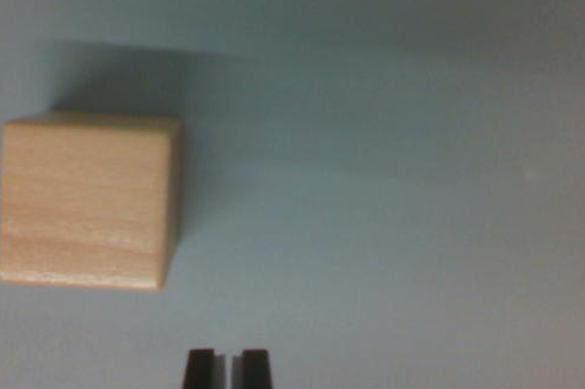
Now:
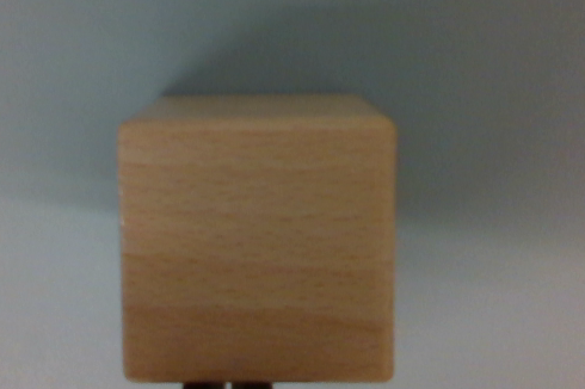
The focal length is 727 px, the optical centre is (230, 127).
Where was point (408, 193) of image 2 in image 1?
[204, 149]
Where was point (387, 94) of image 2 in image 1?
[187, 84]
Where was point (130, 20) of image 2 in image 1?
[17, 38]
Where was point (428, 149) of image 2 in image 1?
[215, 120]
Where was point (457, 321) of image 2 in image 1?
[240, 234]
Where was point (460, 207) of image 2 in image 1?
[238, 157]
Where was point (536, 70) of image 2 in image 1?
[281, 67]
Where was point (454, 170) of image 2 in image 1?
[232, 133]
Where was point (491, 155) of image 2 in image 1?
[255, 123]
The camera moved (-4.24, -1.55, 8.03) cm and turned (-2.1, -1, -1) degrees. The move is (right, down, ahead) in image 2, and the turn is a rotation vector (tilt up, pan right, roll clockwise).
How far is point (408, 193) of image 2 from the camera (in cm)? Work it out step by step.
Match in image 1: (204, 149)
Lens distortion: small
With the camera's turn undone = (204, 149) rotated by (2.1, 1, 1) degrees = (217, 122)
Parallax in x = 217 - 408 = -191 px
Pixels from centre = 217 - 230 = -13 px
Depth = (focal length * move right - pixels from centre * move ahead) / parallax = (727 * (-4.24) - (-13) * 8.03) / (-191) = (-3082.48 - (-104.39)) / (-191) = -2978.09 / (-191) = 15.6 cm
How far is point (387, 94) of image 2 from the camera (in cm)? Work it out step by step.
Match in image 1: (187, 84)
Lens distortion: small
With the camera's turn undone = (187, 84) rotated by (2.1, 1, 1) degrees = (201, 57)
Parallax in x = 201 - 387 = -186 px
Pixels from centre = 201 - 230 = -29 px
Depth = (focal length * move right - pixels from centre * move ahead) / parallax = (727 * (-4.24) - (-29) * 8.03) / (-186) = (-3082.48 - (-232.87)) / (-186) = -2849.61 / (-186) = 15.3 cm
